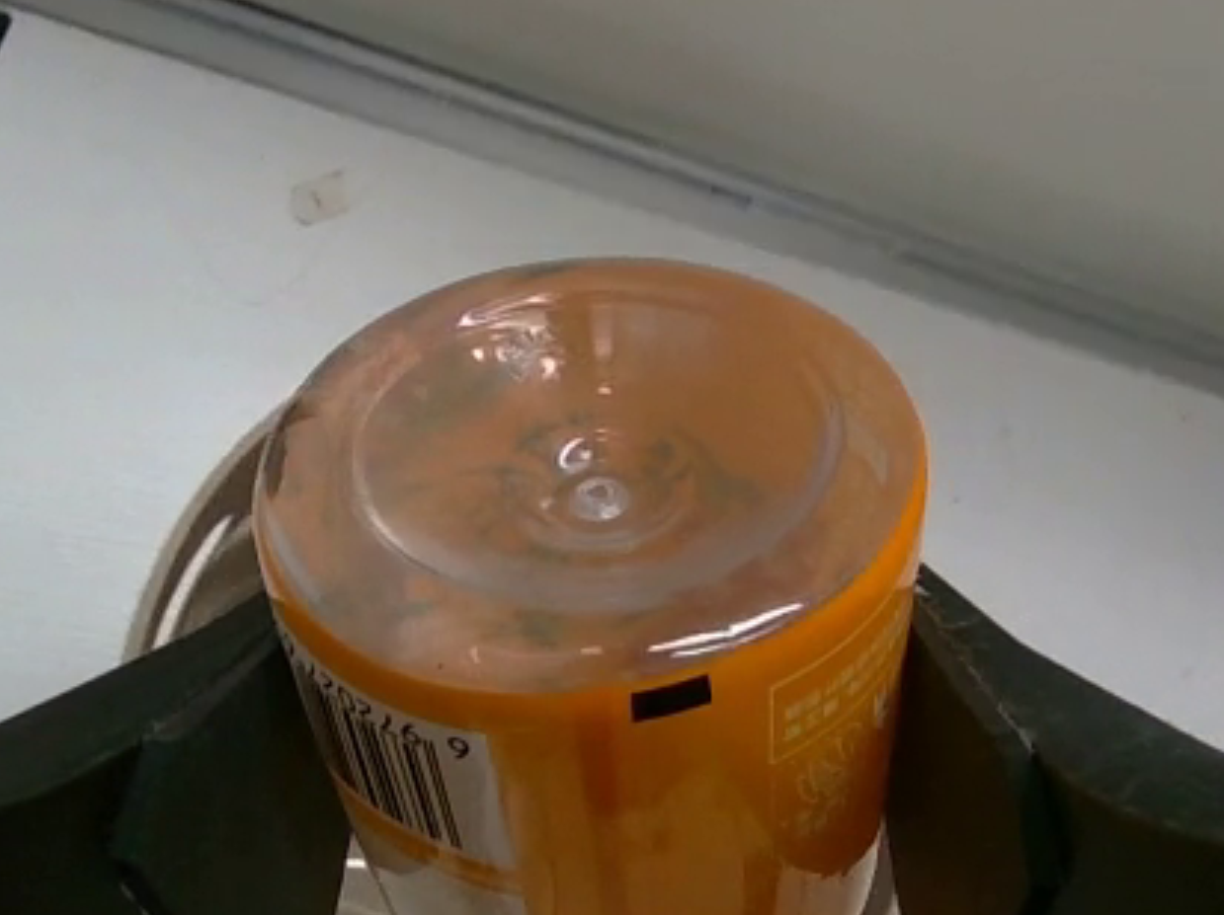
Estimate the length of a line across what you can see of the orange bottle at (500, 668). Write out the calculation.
Actual size ≈ 5.6 cm
Edges: (287, 639), (891, 722)
Size in pixels = √((891 - 287)² + (722 - 639)²) = 610 px
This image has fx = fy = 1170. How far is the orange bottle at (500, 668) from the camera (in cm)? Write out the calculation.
Depth = focal length · actual size / size in pixels = 1170 · 5.6 / 610 = 10.7 cm
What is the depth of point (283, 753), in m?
0.108
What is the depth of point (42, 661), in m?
0.453
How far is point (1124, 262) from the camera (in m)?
0.671
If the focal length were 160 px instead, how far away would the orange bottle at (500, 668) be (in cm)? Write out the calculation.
Depth = focal length · actual size / size in pixels = 160 · 5.6 / 610 = 1.5 cm
